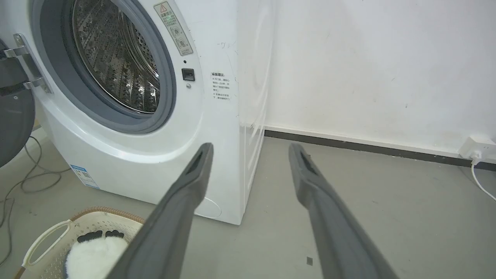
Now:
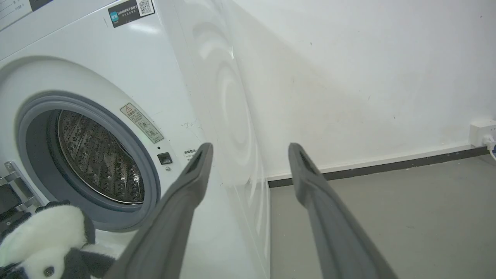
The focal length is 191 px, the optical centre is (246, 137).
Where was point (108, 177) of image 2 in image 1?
[114, 80]
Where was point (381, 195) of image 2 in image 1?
[361, 171]
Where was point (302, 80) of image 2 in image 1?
[336, 38]
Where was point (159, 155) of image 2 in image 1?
[183, 70]
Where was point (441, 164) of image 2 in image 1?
[424, 162]
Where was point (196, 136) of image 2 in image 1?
[229, 60]
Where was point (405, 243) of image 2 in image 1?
[365, 213]
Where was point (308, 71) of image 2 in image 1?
[346, 29]
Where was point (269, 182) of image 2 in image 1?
[265, 130]
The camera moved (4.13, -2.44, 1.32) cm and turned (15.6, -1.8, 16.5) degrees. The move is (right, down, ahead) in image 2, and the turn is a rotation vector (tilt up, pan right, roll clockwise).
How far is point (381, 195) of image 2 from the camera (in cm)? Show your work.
Match in image 1: (361, 171)
Lens distortion: small
Corrected for the turn = (361, 171) rotated by (-15.6, 1.8, -16.5) degrees = (390, 190)
Parallax in x = 390 − 381 = 9 px, too small to triangulate
Estimated depth ≈ 74.0 cm
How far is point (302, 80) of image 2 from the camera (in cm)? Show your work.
Match in image 1: (336, 38)
Lens distortion: small
Corrected for the turn = (336, 38) rotated by (-15.6, 1.8, -16.5) degrees = (311, 76)
Parallax in x = 311 − 302 = 9 px, too small to triangulate
Estimated depth ≈ 74.5 cm
